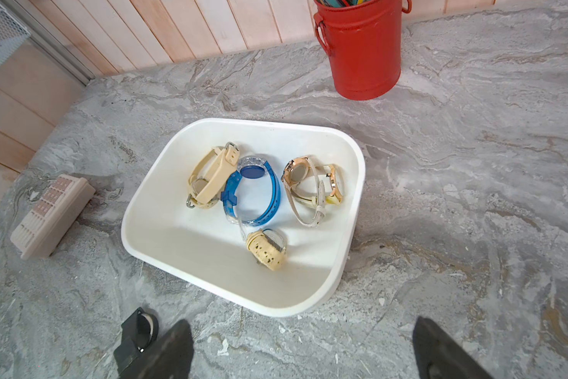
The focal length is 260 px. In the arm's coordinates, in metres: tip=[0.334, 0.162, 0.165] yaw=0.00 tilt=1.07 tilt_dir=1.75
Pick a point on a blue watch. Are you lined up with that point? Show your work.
Blue watch: at (253, 172)
Spot straight below the gripper: (362, 355)
Offset right in the image ≈ -0.112 m
Offset up in the image ≈ 0.180 m
Image right, in the arm's axes = (cos(yaw), sin(yaw)) = (cos(0.00), sin(0.00)) = (1.000, 0.000)
Image up, in the arm's axes = (-sin(yaw), cos(yaw)) = (0.000, 1.000)
Move = offset right × image right + offset up × image up = -0.112 × (1.000, 0.000) + 0.180 × (0.000, 1.000) = (-0.112, 0.180) m
Goal = tip + move = (0.334, 0.162) + (-0.112, 0.180) = (0.222, 0.342) m
Length of the move = √((-0.112)² + 0.180²) = 0.212 m
Lined up (within 0.02 m)? 0.212 ≥ 0.02, so no
